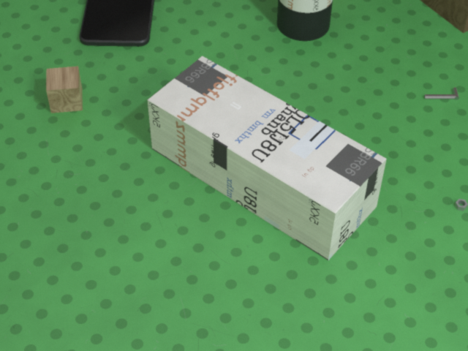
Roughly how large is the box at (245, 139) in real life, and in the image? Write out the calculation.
Real size ~ 22.4 cm
Opposite edges: (163, 87), (367, 216)
Size in pixels = sqrt((367 - 163)**2 + (216 - 87)**2) = 241 px
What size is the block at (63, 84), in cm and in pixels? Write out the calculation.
Real size ~ 4.4 cm
Opposite edges: (62, 67), (66, 111)
Size in pixels = sqrt((66 - 62)**2 + (111 - 67)**2) = 44 px
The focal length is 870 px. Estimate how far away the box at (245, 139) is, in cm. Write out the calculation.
Depth = focal length * real size / size in pixels = 870 * 22.4 / 241 = 80.9 cm
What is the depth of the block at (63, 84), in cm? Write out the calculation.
Depth = focal length * real size / size in pixels = 870 * 4.4 / 44 = 87.0 cm
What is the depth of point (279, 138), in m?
0.778
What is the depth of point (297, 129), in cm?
78.5
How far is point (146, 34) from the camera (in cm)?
96.2
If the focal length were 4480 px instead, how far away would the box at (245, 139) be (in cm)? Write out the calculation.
Depth = focal length * real size / size in pixels = 4480 * 22.4 / 241 = 416.4 cm
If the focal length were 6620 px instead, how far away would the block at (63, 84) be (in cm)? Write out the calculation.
Depth = focal length * real size / size in pixels = 6620 * 4.4 / 44 = 662.0 cm
